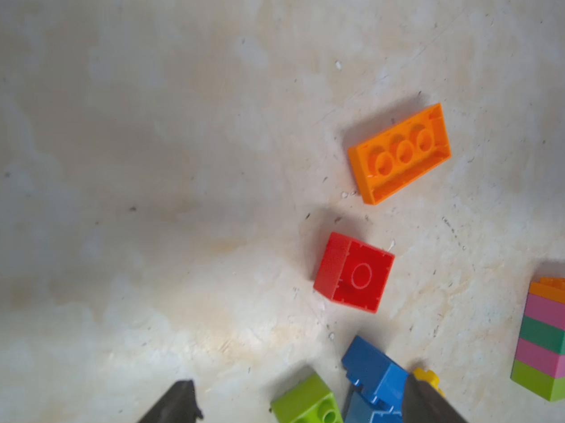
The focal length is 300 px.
If the camera swivels sideways, in which direction, right or left, is the blue brick @ (376, 374) lost before it is ever centred?
A. left
B. right
A
In a mirror-image copy of this picture, where would the lime square plastic brick @ (304, 409) be relative to the orange top brick @ (403, 152): right or left?
A. left
B. right
B
For a vector drawn from the orange top brick @ (403, 152) to the lime square plastic brick @ (304, 409) in image coordinates, does its horizontal component point left or right?
A. right
B. left
B
